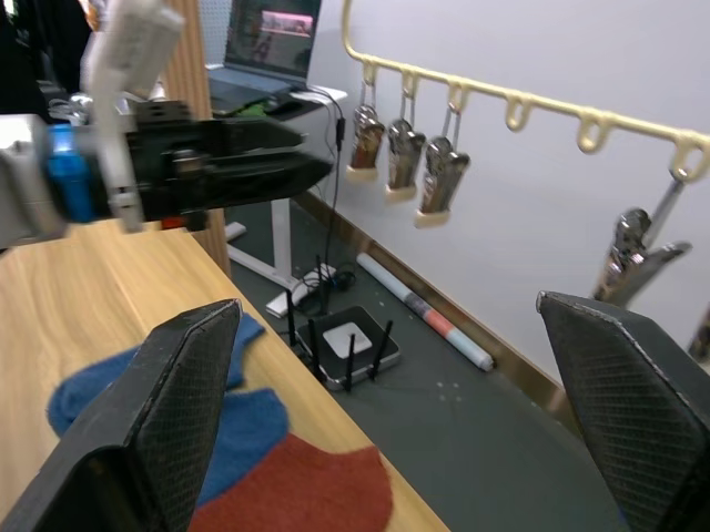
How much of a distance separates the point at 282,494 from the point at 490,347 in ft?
3.237

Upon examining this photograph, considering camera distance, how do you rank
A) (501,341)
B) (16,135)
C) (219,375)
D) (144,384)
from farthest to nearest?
(501,341) → (16,135) → (219,375) → (144,384)

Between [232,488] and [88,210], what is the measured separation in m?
0.214

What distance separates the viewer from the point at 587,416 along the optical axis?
85 millimetres

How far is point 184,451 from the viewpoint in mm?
71

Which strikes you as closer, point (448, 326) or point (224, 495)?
point (224, 495)

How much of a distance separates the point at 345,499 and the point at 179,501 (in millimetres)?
273

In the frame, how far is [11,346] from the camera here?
41.1cm

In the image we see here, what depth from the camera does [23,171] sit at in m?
0.195

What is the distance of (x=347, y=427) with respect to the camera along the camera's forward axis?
0.362 meters

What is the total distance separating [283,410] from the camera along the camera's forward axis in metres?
0.363

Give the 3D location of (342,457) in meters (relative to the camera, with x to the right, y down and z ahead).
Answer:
(-0.010, 0.151, 0.336)

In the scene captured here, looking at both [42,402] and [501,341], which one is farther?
[501,341]

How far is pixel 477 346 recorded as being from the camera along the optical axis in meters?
1.222

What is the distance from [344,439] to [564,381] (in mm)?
286

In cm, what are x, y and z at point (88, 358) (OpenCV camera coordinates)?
(-25.1, 8.9, 40.4)

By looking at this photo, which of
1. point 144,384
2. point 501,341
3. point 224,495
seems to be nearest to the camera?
point 144,384

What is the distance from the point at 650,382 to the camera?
0.217 ft

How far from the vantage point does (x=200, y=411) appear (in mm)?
78

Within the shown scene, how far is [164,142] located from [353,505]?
266 millimetres

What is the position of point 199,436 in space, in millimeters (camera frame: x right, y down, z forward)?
(-28, 31, 77)

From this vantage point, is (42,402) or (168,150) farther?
(42,402)

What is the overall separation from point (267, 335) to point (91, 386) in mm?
157
